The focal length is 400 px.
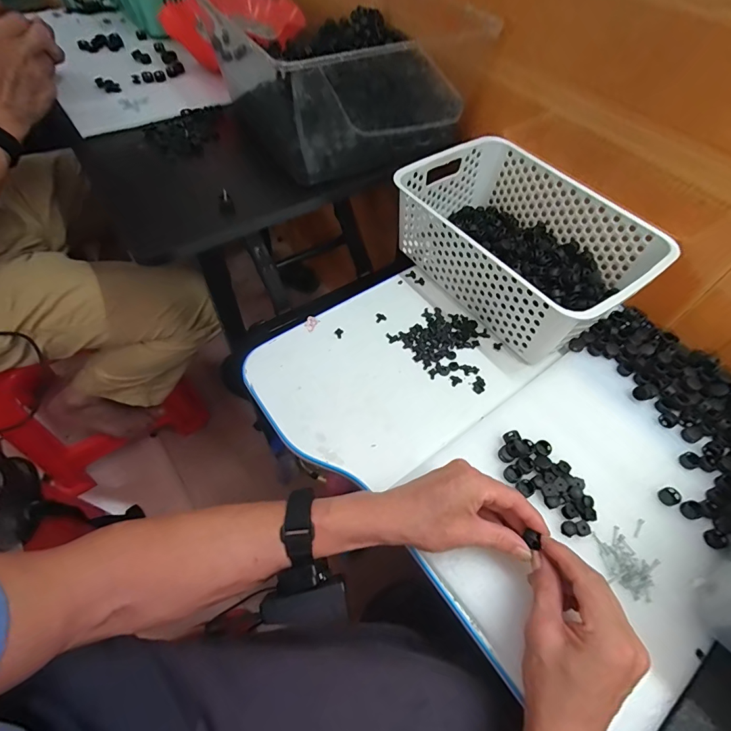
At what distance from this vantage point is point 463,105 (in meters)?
0.576

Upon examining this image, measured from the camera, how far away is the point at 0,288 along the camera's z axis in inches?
24.35

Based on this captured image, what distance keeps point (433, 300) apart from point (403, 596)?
400 millimetres

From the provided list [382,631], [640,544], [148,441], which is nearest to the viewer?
[640,544]

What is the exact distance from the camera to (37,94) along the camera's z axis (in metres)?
0.554

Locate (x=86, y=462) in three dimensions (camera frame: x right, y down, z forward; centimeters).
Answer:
(-67.3, 23.4, 97.2)

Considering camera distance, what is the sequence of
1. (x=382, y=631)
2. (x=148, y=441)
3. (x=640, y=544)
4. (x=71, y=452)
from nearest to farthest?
(x=640, y=544) < (x=382, y=631) < (x=71, y=452) < (x=148, y=441)

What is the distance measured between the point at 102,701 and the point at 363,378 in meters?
0.376

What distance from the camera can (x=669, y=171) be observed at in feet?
1.497

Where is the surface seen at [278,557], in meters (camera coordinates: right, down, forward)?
(-0.072, 0.160, 0.335)

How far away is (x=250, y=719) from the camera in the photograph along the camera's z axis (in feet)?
1.082

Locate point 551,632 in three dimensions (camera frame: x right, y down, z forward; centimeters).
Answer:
(13.5, 19.4, 29.2)

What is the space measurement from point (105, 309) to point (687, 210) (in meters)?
0.810

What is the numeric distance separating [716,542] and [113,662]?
57.4 cm

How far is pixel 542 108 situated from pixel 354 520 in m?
0.629

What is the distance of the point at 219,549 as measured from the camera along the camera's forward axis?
1.063 ft

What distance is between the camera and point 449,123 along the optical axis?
59.0 cm

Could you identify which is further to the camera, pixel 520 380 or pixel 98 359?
pixel 98 359

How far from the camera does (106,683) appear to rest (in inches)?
13.84

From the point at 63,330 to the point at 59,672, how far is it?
1.588 ft

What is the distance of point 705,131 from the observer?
404mm

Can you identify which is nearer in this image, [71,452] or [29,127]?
[29,127]

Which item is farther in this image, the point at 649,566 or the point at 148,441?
the point at 148,441
